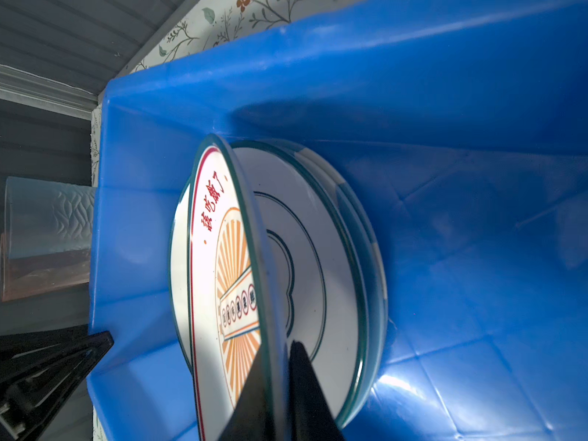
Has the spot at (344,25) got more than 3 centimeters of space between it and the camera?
yep
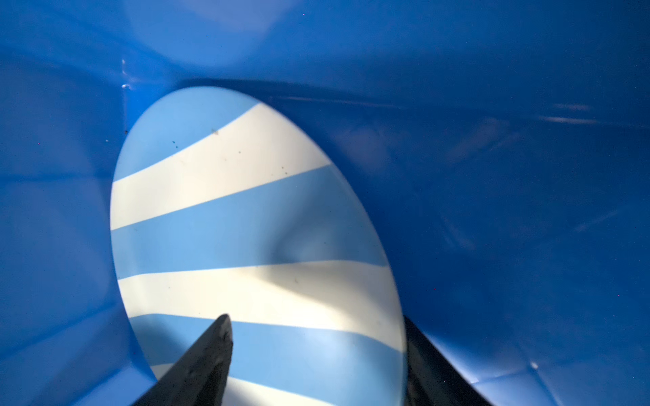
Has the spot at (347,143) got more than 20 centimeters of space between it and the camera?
nope
